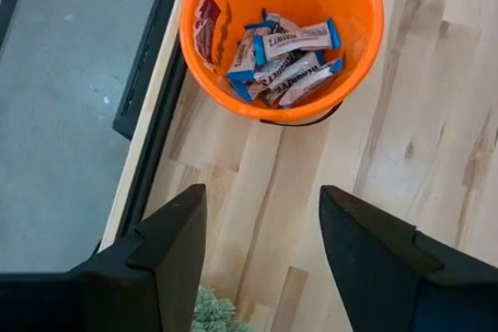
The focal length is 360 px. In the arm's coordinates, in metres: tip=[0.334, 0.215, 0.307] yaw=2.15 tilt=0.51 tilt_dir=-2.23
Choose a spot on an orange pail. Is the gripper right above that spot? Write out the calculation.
Orange pail: at (373, 3)
Going straight down, the gripper lands at: (289, 188)
Error right in the picture ~ 0.073 m
Error up in the picture ~ 0.148 m
Picture right, in the arm's axes = (cos(yaw), sin(yaw)) = (cos(2.15), sin(2.15)) = (-0.547, 0.837)
Picture up, in the arm's axes = (-sin(yaw), cos(yaw)) = (-0.837, -0.547)
Move = error right * picture right + error up * picture up = 0.073 * (-0.547, 0.837) + 0.148 * (-0.837, -0.547) = (-0.164, -0.020) m
New position = tip + move = (0.334, 0.215) + (-0.164, -0.020) = (0.170, 0.195) m
Distance to move = sqrt((-0.164)**2 + (-0.020)**2) = 0.165 m
Lined up (within 0.02 m)? 0.165 >= 0.02, so no
